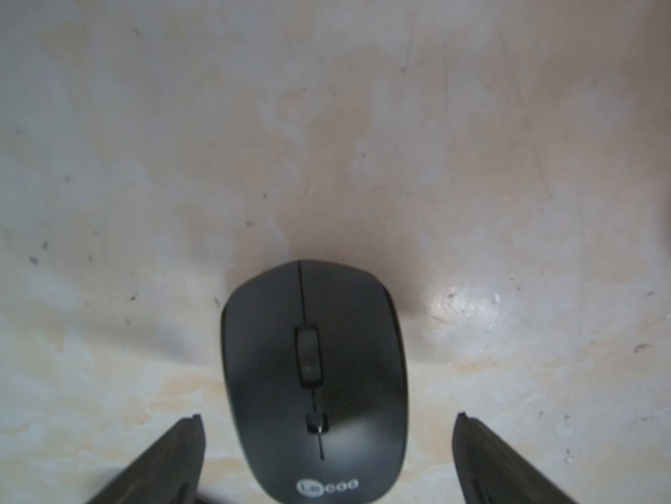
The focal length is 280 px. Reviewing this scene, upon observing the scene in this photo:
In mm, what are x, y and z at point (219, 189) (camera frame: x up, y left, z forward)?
(16, 33, 78)

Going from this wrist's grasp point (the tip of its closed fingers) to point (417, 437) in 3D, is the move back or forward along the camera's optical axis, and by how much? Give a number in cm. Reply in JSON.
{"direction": "forward", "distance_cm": 3.0}

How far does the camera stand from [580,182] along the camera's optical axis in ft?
0.275

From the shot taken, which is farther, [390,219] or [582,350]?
[582,350]

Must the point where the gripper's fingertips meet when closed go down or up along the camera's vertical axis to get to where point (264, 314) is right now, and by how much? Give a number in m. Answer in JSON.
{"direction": "up", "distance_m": 0.037}

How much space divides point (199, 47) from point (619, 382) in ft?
0.582

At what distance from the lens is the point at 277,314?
3.16 inches

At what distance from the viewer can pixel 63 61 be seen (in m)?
0.065

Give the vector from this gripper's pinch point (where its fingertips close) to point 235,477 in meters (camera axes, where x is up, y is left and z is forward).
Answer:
(-0.048, 0.043, 0.037)

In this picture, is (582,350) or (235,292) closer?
(235,292)

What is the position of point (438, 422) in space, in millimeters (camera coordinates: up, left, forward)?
(-68, -43, 120)

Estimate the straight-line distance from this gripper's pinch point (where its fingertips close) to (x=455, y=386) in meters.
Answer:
0.056

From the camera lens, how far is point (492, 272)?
0.094 metres

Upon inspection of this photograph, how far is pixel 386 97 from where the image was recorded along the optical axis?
0.238 feet

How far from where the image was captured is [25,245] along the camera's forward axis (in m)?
0.081

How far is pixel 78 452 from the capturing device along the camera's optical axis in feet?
0.388

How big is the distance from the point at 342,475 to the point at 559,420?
99mm

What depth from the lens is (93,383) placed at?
103 mm

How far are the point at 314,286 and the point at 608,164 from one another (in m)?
0.086

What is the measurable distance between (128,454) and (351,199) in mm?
148

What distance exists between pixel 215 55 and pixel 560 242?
10.8 centimetres

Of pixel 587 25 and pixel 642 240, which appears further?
pixel 642 240

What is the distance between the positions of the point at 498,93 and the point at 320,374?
0.271 feet

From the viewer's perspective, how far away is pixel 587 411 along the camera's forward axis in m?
0.121

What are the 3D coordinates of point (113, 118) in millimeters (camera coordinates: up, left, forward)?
(32, 57, 70)
